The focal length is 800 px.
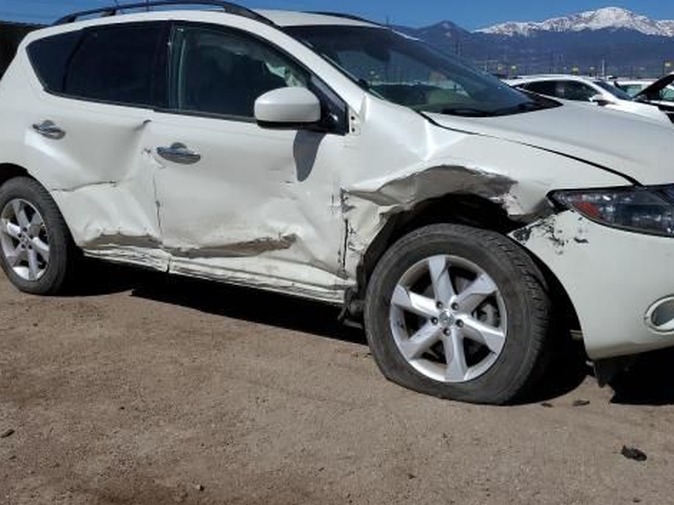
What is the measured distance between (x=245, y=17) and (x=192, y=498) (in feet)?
8.22

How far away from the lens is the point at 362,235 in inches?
145

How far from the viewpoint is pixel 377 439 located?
127 inches

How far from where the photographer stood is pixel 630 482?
2860mm

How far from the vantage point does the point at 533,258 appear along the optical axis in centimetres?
332

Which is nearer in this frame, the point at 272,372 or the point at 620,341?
the point at 620,341

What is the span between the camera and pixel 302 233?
3885 millimetres

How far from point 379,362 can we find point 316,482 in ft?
2.90

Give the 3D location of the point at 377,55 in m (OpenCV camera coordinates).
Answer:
(0.22, -1.06, 4.25)

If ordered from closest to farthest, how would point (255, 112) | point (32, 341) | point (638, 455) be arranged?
1. point (638, 455)
2. point (255, 112)
3. point (32, 341)

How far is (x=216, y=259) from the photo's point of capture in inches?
168

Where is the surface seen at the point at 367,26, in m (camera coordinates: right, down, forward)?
(0.18, -1.34, 4.67)

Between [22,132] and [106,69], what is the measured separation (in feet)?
2.46

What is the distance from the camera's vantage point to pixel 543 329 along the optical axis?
3.25 meters

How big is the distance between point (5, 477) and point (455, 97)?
8.77ft

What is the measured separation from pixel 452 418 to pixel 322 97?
62.7 inches

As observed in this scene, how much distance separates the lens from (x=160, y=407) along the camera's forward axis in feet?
11.9

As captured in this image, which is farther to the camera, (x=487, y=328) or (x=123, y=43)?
(x=123, y=43)

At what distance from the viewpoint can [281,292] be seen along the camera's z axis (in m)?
4.06

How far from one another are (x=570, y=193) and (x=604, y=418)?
99 cm

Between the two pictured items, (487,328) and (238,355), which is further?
(238,355)

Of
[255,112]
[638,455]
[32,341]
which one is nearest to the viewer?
[638,455]

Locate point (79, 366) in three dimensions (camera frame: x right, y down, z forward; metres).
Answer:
(-1.31, 0.58, 4.12)
